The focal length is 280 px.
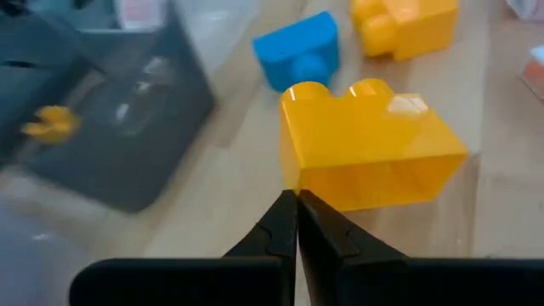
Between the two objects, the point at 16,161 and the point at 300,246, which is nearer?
the point at 300,246

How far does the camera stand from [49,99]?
0.934ft

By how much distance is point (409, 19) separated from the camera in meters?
0.176

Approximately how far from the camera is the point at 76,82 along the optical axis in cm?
30.5

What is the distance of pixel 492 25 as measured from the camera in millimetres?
195

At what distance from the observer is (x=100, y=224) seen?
19.9 cm

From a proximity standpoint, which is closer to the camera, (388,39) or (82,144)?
(82,144)

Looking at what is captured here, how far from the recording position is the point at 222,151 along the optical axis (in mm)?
204

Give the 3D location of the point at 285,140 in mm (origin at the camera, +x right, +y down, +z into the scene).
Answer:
(6, -7, 135)

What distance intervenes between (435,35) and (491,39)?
41 mm

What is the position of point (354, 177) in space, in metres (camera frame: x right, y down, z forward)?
(0.033, 0.009, 0.112)

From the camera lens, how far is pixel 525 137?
147mm

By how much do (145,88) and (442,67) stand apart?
19.5cm

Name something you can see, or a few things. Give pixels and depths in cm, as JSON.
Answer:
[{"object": "blue block", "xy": [299, 52], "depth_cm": 19.2}, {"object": "yellow building block", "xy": [366, 145], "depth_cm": 11.4}]

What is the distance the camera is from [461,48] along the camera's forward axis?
0.193 meters

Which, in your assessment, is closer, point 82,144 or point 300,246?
point 300,246

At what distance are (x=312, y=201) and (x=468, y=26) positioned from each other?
0.662 feet

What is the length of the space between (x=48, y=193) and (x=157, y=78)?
159 millimetres
